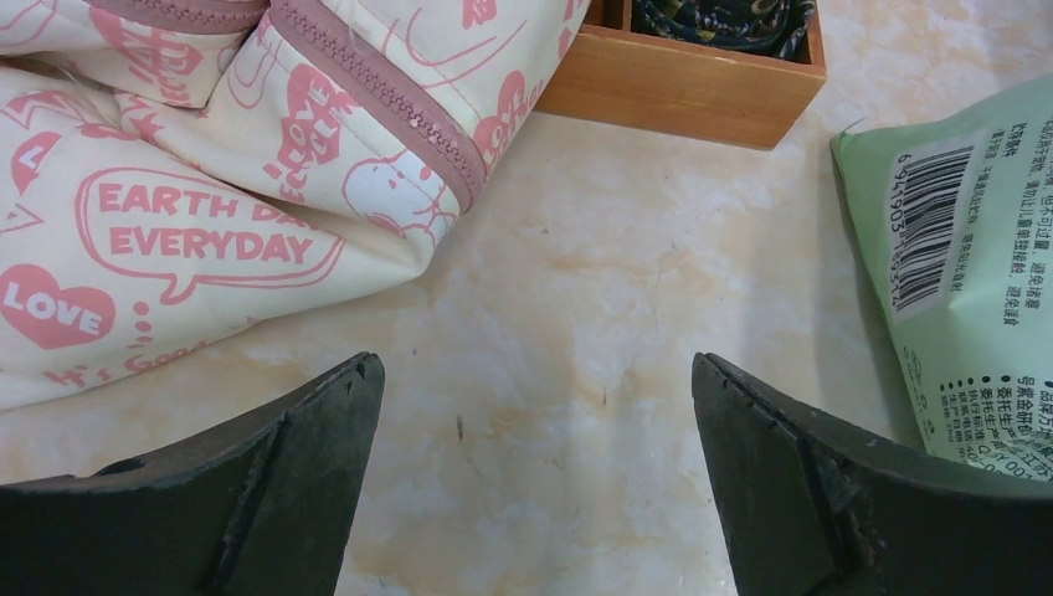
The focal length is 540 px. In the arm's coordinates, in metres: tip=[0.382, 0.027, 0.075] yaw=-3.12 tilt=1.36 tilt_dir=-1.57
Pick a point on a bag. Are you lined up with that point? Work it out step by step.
Bag: pixel (257, 145)
Spot straight below the gripper: (521, 423)
Offset right in the picture ≈ -0.094 m
Offset up in the picture ≈ 0.078 m
Picture right, in the arm's axes = (cos(yaw), sin(yaw)) = (cos(-3.12), sin(-3.12)) = (-1.000, -0.022)
Picture up, in the arm's axes = (-sin(yaw), cos(yaw)) = (0.022, -1.000)
Move = offset right * picture right + offset up * picture up = -0.094 * (-1.000, -0.022) + 0.078 * (0.022, -1.000) = (0.096, -0.076) m
Goal = tip + move = (0.382, 0.027) + (0.096, -0.076) = (0.478, -0.049) m
Length of the move = sqrt(0.096^2 + (-0.076)^2) = 0.122 m
Lined up (within 0.02 m)? 0.122 >= 0.02, so no
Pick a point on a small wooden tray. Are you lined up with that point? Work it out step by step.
Small wooden tray: pixel (641, 81)
Spot straight below the gripper: (521, 423)
Offset right in the picture ≈ 0.050 m
Offset up in the picture ≈ 0.145 m
Picture right, in the arm's axes = (cos(yaw), sin(yaw)) = (cos(-3.12), sin(-3.12)) = (-1.000, -0.022)
Picture up, in the arm's axes = (-sin(yaw), cos(yaw)) = (0.022, -1.000)
Move = offset right * picture right + offset up * picture up = 0.050 * (-1.000, -0.022) + 0.145 * (0.022, -1.000) = (-0.047, -0.146) m
Goal = tip + move = (0.382, 0.027) + (-0.047, -0.146) = (0.335, -0.119) m
Length of the move = sqrt((-0.047)^2 + (-0.146)^2) = 0.153 m
Lined up (within 0.02 m)? 0.153 >= 0.02, so no
